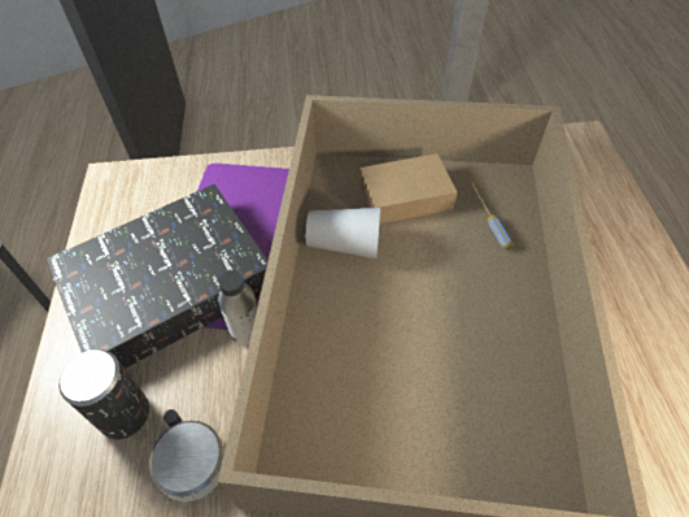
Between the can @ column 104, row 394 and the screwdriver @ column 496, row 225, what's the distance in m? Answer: 0.591 metres
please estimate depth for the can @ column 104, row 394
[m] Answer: 0.576 metres
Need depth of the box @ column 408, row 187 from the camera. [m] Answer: 0.850 metres
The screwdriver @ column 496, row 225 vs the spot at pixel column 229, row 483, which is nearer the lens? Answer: the spot at pixel column 229, row 483
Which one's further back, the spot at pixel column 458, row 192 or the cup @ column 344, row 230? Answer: the spot at pixel column 458, row 192
